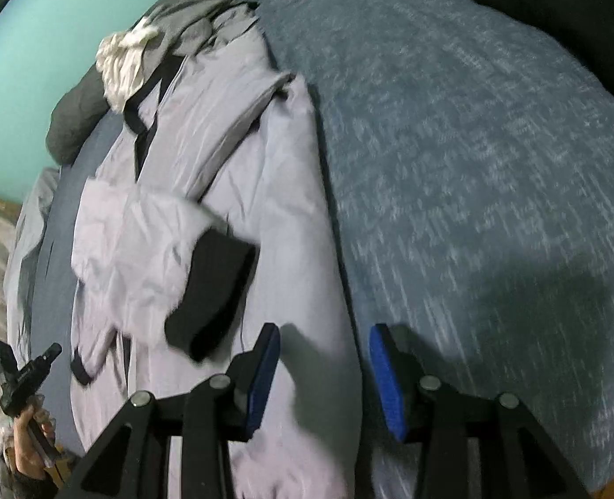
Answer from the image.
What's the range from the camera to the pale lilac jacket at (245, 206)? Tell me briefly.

It's roughly 8.2 inches from the lens.

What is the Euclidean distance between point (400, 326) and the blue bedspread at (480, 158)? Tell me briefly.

Best guess: 4.5 inches.

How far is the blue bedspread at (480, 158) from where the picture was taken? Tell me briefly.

Roughly 5.4 inches from the viewpoint.

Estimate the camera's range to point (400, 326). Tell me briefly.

Close to 5.2 inches.

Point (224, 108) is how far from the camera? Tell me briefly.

I'd say 9.9 inches.

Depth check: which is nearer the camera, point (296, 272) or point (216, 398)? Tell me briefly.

Point (216, 398), by the look of it.

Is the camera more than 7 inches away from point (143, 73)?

yes

